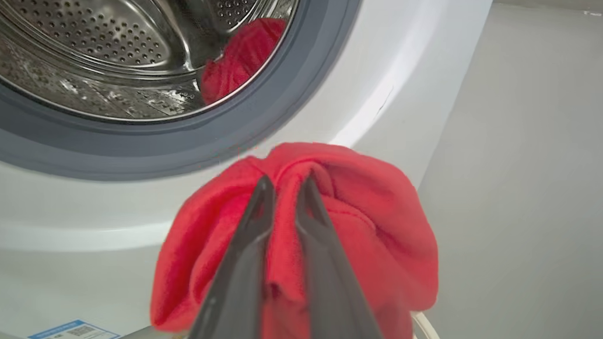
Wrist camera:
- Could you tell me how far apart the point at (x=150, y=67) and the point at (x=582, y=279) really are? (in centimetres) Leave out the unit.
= 88.0
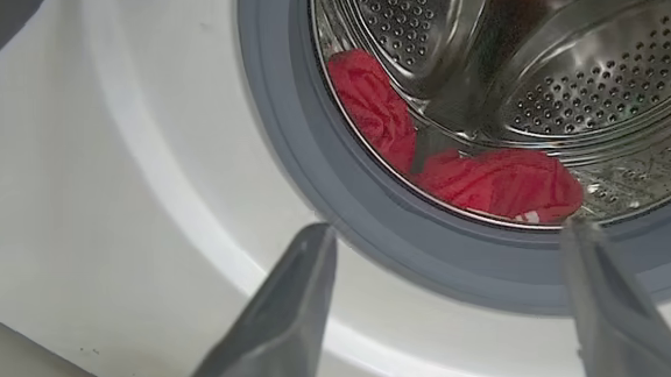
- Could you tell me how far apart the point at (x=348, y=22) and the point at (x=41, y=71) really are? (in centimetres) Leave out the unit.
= 42.6
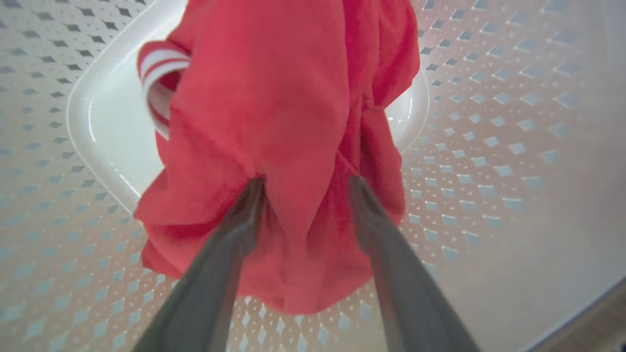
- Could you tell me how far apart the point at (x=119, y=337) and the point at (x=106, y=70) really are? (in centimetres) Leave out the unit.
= 18.0
